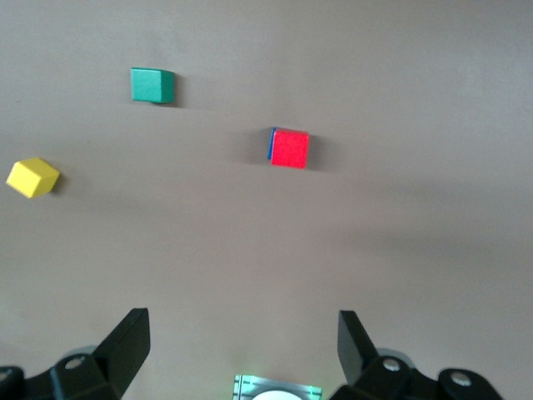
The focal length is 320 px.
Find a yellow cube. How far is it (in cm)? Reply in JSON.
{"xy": [32, 177], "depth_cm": 56.1}
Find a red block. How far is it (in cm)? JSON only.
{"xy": [291, 143], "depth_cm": 46.8}
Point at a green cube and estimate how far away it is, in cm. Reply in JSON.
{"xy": [152, 85], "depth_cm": 49.6}
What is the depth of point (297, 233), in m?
0.604
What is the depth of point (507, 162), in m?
0.531
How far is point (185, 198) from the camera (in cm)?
60.4
